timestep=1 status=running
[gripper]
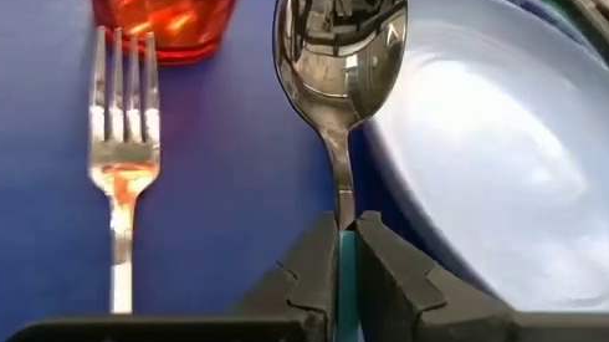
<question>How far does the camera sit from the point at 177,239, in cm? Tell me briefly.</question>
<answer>I'd say 14.4cm.</answer>
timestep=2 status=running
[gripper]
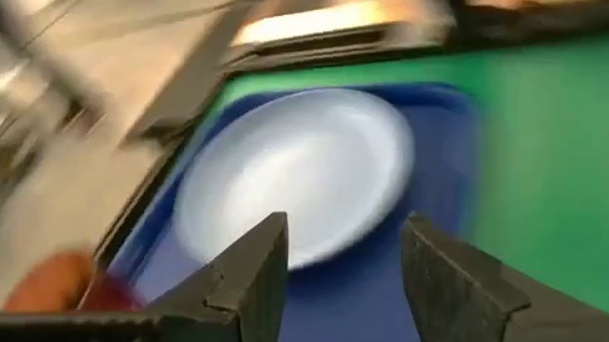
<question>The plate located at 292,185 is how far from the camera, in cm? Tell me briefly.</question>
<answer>Estimated at 43.1cm.</answer>
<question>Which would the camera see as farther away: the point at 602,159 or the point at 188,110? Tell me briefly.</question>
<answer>My answer is the point at 188,110.</answer>
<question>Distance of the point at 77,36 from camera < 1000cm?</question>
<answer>Yes.</answer>
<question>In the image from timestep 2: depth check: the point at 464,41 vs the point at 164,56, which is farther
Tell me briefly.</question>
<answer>The point at 164,56, I'd say.</answer>
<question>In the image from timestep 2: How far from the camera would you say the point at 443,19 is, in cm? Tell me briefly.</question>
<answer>Roughly 47.0cm.</answer>
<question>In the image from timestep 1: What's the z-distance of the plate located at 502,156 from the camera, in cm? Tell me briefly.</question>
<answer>It's 23.0cm away.</answer>
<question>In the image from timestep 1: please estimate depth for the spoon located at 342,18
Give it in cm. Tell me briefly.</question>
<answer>I'd say 10.6cm.</answer>
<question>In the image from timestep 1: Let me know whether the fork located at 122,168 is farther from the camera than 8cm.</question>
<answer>Yes.</answer>
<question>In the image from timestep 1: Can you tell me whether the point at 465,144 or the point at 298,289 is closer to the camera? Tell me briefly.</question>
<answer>Should be the point at 298,289.</answer>
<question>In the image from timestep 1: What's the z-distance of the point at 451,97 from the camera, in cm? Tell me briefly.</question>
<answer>Roughly 23.9cm from the viewpoint.</answer>
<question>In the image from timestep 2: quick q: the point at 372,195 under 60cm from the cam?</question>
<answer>Yes.</answer>
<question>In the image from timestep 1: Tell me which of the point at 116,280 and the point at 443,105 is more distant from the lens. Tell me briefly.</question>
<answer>It's the point at 443,105.</answer>
